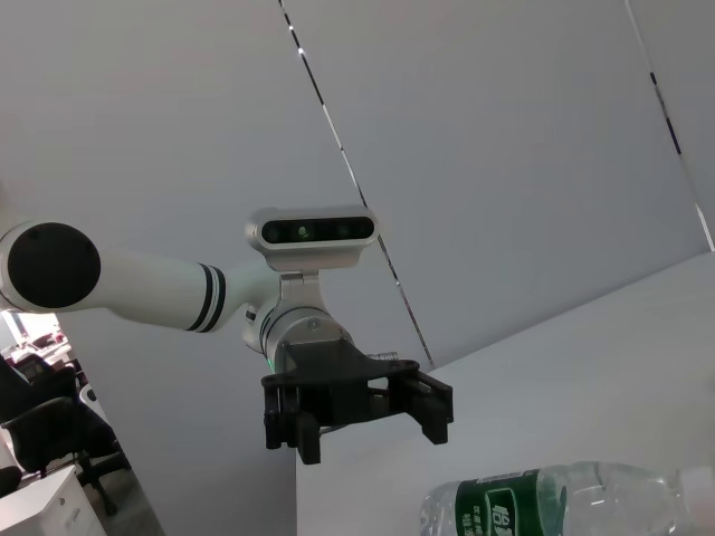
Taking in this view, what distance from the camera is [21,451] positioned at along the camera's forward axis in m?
2.186

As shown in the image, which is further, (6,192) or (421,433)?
(6,192)

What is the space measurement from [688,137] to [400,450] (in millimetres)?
542

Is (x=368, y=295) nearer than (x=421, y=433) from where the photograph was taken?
No

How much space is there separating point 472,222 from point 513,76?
7.50 inches

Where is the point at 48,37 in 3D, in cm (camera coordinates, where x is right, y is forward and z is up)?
(-37.3, 80.6, 27.4)

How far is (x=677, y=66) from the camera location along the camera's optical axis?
828mm

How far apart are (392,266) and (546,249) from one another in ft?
0.672

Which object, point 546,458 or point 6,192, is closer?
point 546,458

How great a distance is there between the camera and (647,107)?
2.878 feet

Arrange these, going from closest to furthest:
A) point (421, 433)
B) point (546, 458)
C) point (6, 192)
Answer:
point (546, 458) → point (421, 433) → point (6, 192)

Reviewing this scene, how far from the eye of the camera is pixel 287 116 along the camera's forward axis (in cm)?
84.2

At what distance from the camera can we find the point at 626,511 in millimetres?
390

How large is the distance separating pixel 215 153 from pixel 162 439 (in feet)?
1.215

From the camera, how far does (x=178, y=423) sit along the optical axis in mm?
872

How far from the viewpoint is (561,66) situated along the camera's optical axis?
33.93 inches

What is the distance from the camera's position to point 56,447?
2.203m

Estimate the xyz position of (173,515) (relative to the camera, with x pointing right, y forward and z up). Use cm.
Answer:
(-24.8, 88.5, -31.9)

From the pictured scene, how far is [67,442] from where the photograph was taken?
7.256ft

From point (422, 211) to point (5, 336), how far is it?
2.427 meters

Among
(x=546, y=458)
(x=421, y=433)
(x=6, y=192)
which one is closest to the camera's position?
(x=546, y=458)

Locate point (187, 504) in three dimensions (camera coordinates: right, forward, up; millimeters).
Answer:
(-231, 885, -305)

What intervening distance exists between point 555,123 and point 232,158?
0.412 metres
